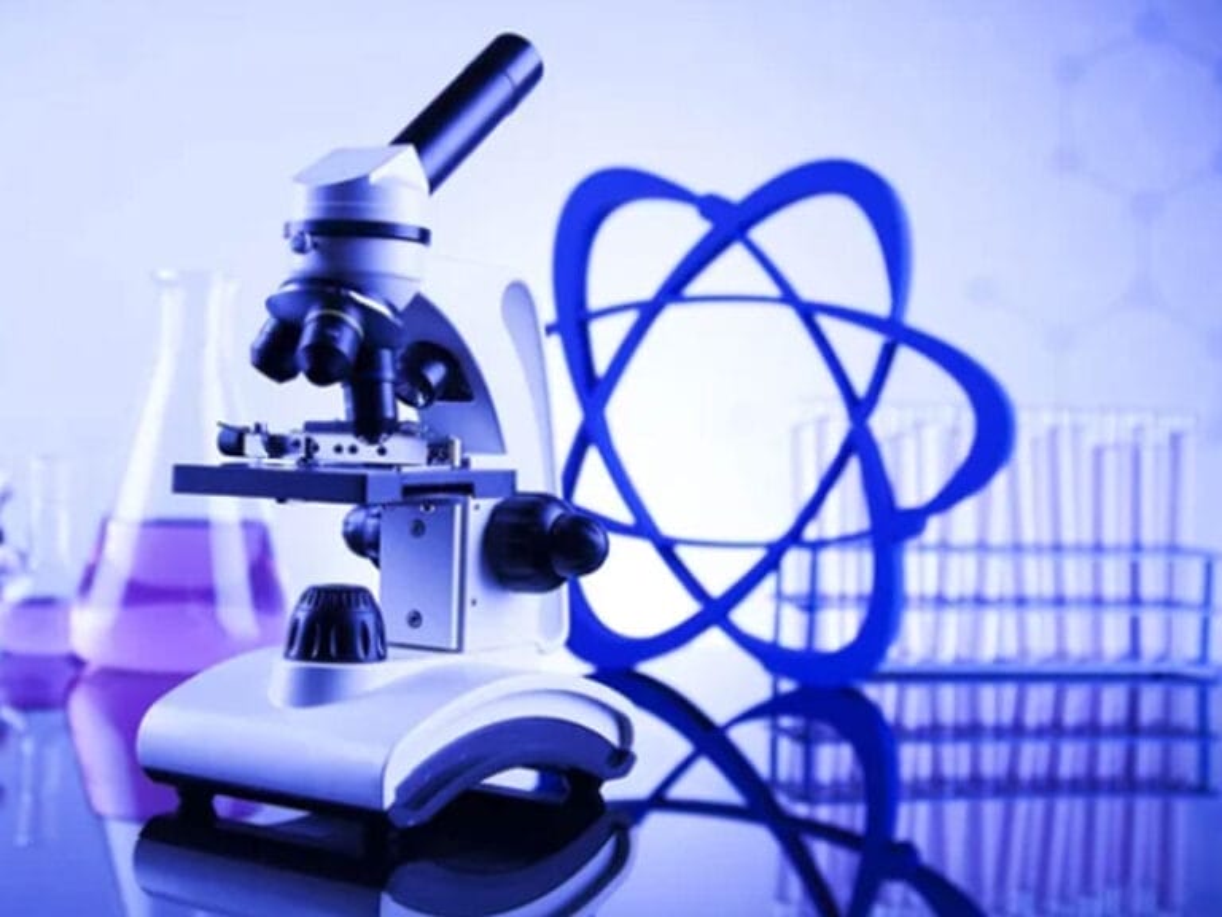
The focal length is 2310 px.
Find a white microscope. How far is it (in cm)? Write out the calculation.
Position in the image: (411, 513)
Endpoints: (392, 825), (494, 42)
Size in the image = √((494 − 392)² + (825 − 42)²) = 790 px
Physical size ≈ 33.8 cm
Depth = focal length × physical size ÷ size in the image = 2310 × 33.8 ÷ 790 = 98.8 cm
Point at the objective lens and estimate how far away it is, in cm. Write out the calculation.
Position in the image: (373, 397)
Endpoints: (369, 441), (374, 351)
Size in the image = √((374 − 369)² + (441 − 351)²) = 90 px
Physical size ≈ 3.8 cm
Depth = focal length × physical size ÷ size in the image = 2310 × 3.8 ÷ 90 = 97.5 cm
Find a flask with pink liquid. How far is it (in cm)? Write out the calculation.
Position in the image: (169, 535)
Endpoints: (169, 669), (198, 274)
Size in the image = √((198 − 169)² + (669 − 274)²) = 396 px
Physical size ≈ 22.2 cm
Depth = focal length × physical size ÷ size in the image = 2310 × 22.2 ÷ 396 = 129.5 cm
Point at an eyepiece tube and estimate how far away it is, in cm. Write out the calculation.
Position in the image: (473, 105)
Endpoints: (420, 163), (530, 45)
Size in the image = √((530 − 420)² + (163 − 45)²) = 161 px
Physical size ≈ 7.6 cm
Depth = focal length × physical size ÷ size in the image = 2310 × 7.6 ÷ 161 = 109.0 cm
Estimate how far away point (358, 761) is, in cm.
92.8
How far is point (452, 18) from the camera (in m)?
1.476
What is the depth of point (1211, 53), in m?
1.591
